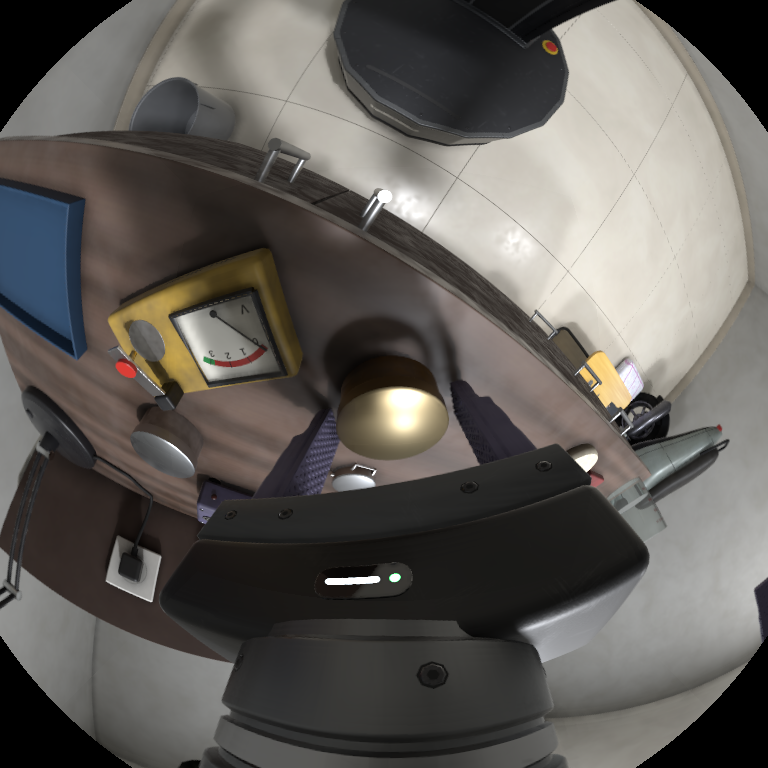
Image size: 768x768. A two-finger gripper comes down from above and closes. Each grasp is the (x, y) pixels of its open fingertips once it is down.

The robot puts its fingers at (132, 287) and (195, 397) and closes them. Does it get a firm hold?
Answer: Yes

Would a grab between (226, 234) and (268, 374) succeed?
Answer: No

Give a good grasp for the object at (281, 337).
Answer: [[169, 264], [215, 395]]

